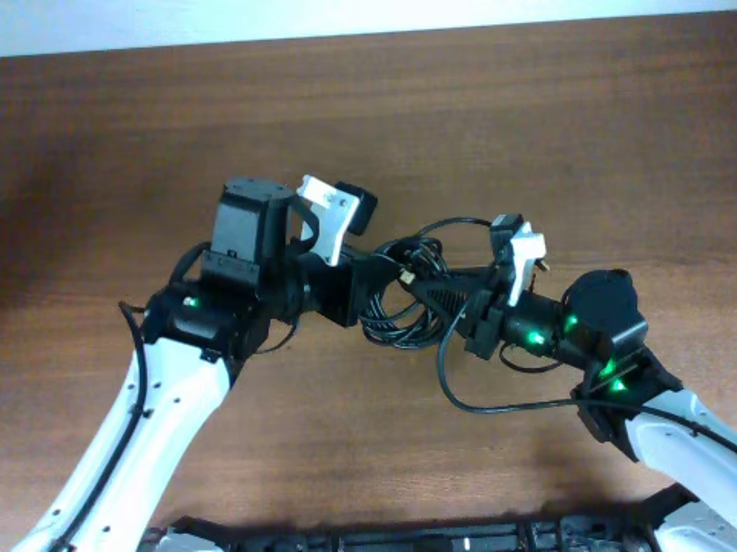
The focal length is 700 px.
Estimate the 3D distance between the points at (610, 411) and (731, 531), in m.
0.148
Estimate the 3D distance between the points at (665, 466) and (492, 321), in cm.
19.3
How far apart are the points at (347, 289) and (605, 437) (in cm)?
27.1
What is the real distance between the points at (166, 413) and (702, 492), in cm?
40.9
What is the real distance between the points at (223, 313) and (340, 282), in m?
0.152
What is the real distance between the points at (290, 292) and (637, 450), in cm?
33.3
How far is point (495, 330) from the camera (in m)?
0.661
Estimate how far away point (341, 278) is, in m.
0.657
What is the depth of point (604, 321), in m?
0.590
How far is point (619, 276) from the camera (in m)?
0.608
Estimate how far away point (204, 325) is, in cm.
52.3
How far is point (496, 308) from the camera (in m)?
0.653
